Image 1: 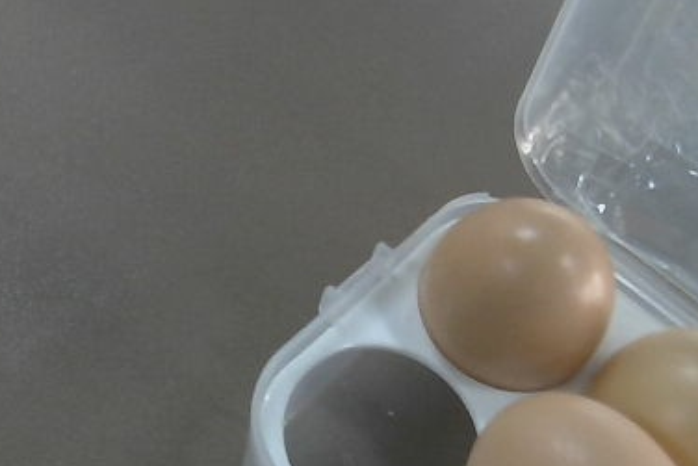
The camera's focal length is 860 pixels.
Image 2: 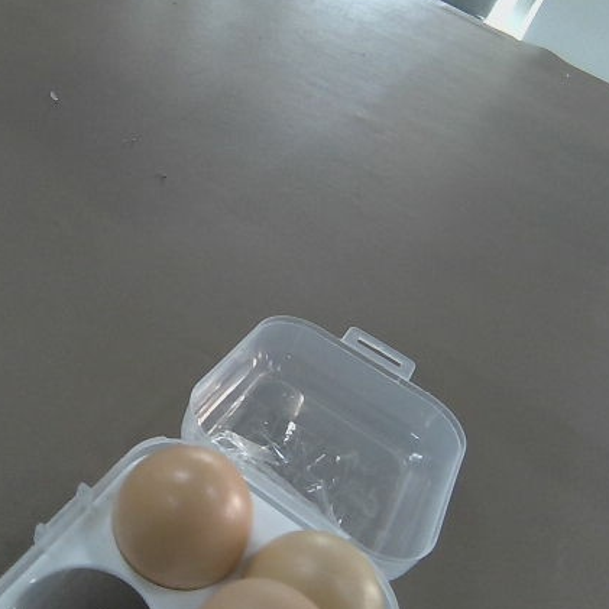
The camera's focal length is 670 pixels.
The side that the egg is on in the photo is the left.
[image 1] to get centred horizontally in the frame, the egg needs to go left.
